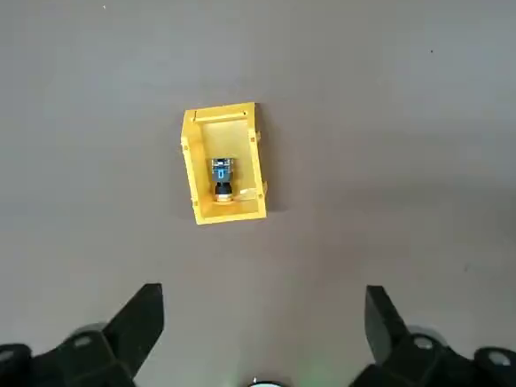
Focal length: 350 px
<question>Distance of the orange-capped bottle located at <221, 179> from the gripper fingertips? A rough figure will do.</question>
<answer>17 inches</answer>
